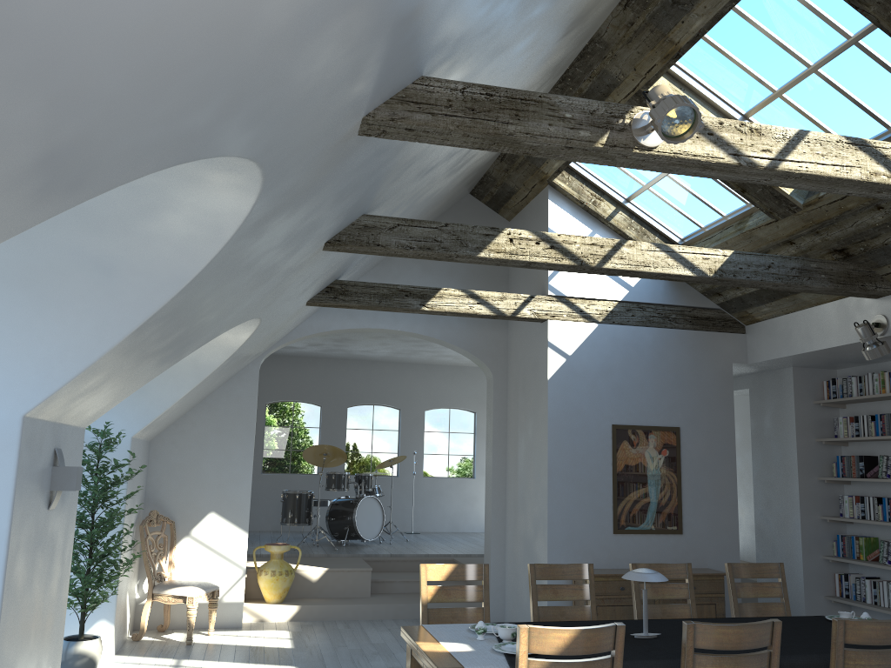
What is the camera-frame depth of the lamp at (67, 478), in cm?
419.1
